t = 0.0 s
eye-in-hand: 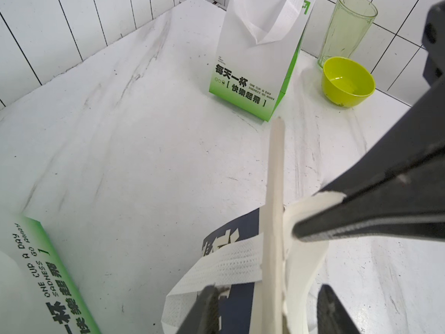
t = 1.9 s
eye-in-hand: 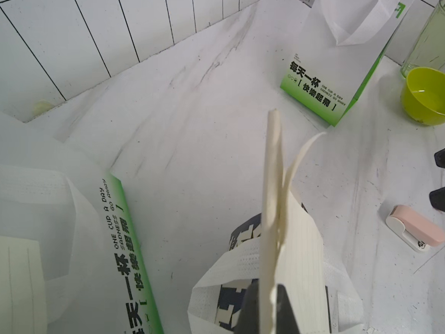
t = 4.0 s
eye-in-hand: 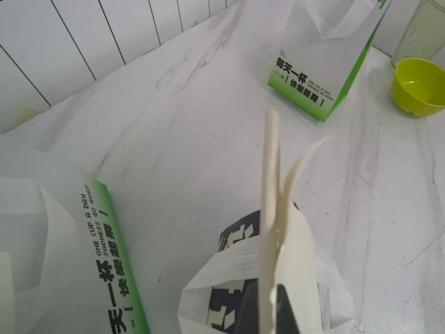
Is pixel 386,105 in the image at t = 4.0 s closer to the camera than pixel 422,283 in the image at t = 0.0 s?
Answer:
No
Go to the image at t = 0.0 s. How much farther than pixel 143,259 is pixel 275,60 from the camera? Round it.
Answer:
Around 2 inches
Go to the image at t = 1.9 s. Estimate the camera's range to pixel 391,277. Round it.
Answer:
Around 12 inches
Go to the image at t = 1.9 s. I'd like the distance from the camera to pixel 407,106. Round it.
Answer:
Around 16 inches
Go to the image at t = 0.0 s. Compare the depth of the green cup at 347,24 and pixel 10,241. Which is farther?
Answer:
The green cup at 347,24
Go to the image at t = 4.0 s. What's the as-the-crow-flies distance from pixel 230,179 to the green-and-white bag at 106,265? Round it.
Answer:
Around 7 inches
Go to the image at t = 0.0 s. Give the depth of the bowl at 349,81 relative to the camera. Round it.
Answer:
Around 20 inches
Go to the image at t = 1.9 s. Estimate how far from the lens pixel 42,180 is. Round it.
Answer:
Around 9 inches
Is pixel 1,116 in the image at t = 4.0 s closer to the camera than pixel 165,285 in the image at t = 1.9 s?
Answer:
No
